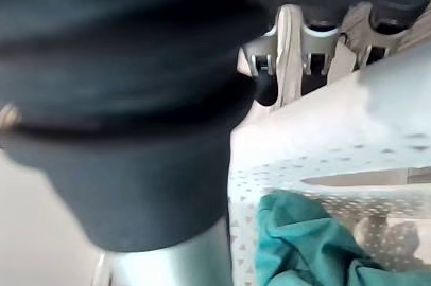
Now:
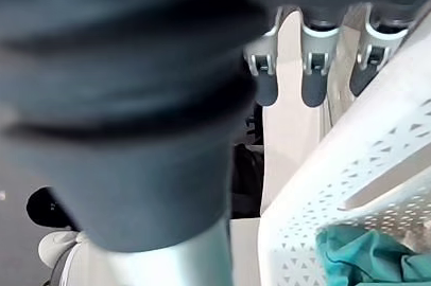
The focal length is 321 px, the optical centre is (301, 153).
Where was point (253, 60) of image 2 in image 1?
on the gripper
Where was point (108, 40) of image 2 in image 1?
on the gripper
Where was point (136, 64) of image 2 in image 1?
on the gripper
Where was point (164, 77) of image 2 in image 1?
on the gripper
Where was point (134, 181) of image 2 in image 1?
on the gripper
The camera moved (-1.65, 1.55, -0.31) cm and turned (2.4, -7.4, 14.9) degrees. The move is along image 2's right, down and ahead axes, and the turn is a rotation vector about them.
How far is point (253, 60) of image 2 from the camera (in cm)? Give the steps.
Match in image 1: it moves with the camera, so can't triangulate
Depth by eye ≈ 12.5 cm
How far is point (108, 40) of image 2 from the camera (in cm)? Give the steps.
Match in image 1: it moves with the camera, so can't triangulate
Depth by eye ≈ 4.2 cm
